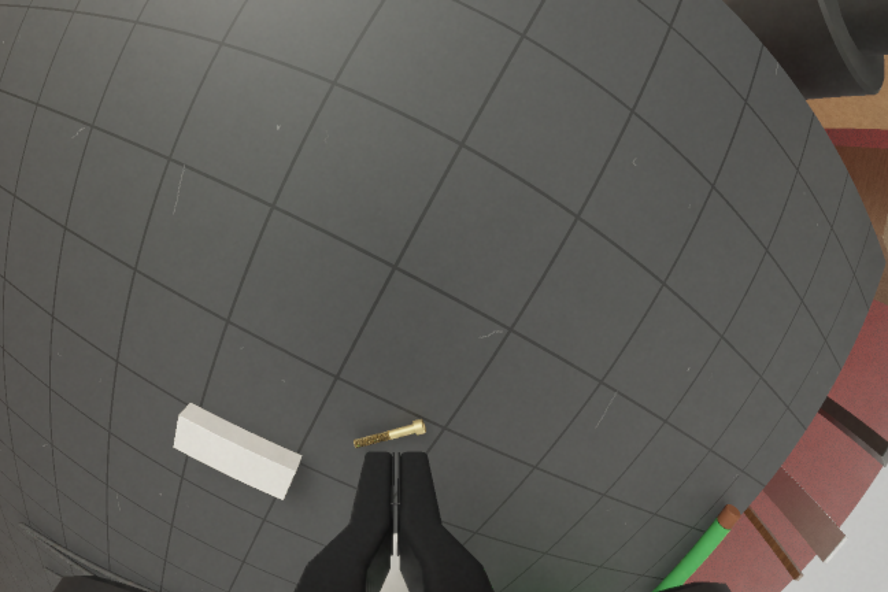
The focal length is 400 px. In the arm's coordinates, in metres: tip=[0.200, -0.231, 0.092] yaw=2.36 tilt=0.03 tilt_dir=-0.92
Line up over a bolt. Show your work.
Bolt: pixel (392, 433)
Going straight down, the gripper lands at: (400, 400)
Gap right in the picture ≈ -0.002 m
Gap up in the picture ≈ -0.013 m
Picture right, in the arm's axes = (cos(yaw), sin(yaw)) = (cos(2.36), sin(2.36)) = (-0.710, 0.704)
Picture up, in the arm's axes = (-sin(yaw), cos(yaw)) = (-0.704, -0.710)
Move = gap right × picture right + gap up × picture up = -0.002 × (-0.710, 0.704) + (-0.013) × (-0.704, -0.710) = (0.011, 0.008) m
Target = tip + move = (0.200, -0.231) + (0.011, 0.008) = (0.211, -0.223) m
Length of the move = √(0.011² + 0.008²) = 0.014 m
Lined up before moving (within 0.02 m)? 0.014 < 0.02, so yes
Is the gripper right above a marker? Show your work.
Marker: pixel (702, 548)
Going straight down, the gripper lands at: (400, 400)
Gap right in the picture ≈ 0.209 m
Gap up in the picture ≈ -0.120 m
Picture right, in the arm's axes = (cos(yaw), sin(yaw)) = (cos(2.36), sin(2.36)) = (-0.710, 0.704)
Picture up, in the arm's axes = (-sin(yaw), cos(yaw)) = (-0.704, -0.710)
Move = gap right × picture right + gap up × picture up = 0.209 × (-0.710, 0.704) + (-0.120) × (-0.704, -0.710) = (-0.064, 0.232) m
Target = tip + move = (0.200, -0.231) + (-0.064, 0.232) = (0.136, 0.001) m
Length of the move = √((-0.064)² + 0.232²) = 0.241 m
Lined up (within 0.02 m)? 0.241 ≥ 0.02, so no
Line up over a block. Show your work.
Block: pixel (236, 451)
Going straight down, the gripper lands at: (400, 400)
Gap right in the picture ≈ -0.070 m
Gap up in the picture ≈ -0.023 m
Picture right, in the arm's axes = (cos(yaw), sin(yaw)) = (cos(2.36), sin(2.36)) = (-0.710, 0.704)
Picture up, in the arm's axes = (-sin(yaw), cos(yaw)) = (-0.704, -0.710)
Move = gap right × picture right + gap up × picture up = -0.070 × (-0.710, 0.704) + (-0.023) × (-0.704, -0.710) = (0.066, -0.033) m
Target = tip + move = (0.200, -0.231) + (0.066, -0.033) = (0.266, -0.264) m
Length of the move = √(0.066² + (-0.033)²) = 0.074 m
Lined up before moving (within 0.02 m)? 0.074 ≥ 0.02, so no
